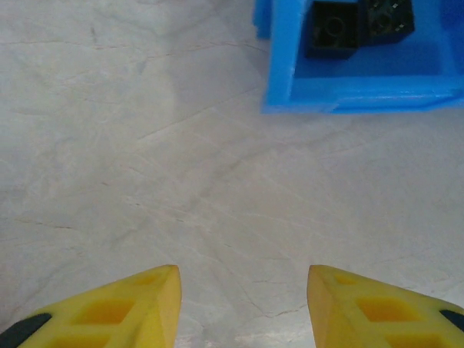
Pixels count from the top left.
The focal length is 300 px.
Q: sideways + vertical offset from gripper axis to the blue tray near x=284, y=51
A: 1.9 cm right, 6.0 cm up.
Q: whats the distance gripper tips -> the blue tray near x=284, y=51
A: Approximately 10.0 cm.
